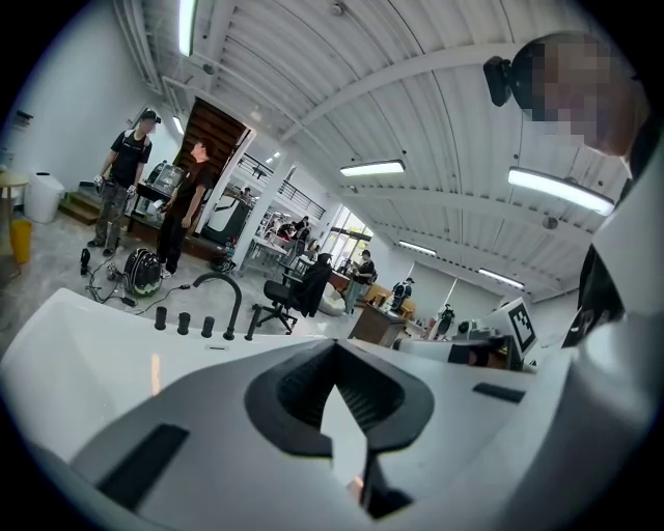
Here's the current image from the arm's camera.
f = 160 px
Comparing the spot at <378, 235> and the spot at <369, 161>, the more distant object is the spot at <378, 235>.
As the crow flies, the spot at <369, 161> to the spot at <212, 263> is 3.01 m.
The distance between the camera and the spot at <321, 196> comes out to 4.42 m.
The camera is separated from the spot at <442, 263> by 3.67 m.
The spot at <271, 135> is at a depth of 2.17 m.
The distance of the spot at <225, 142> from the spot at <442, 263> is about 5.82 m.
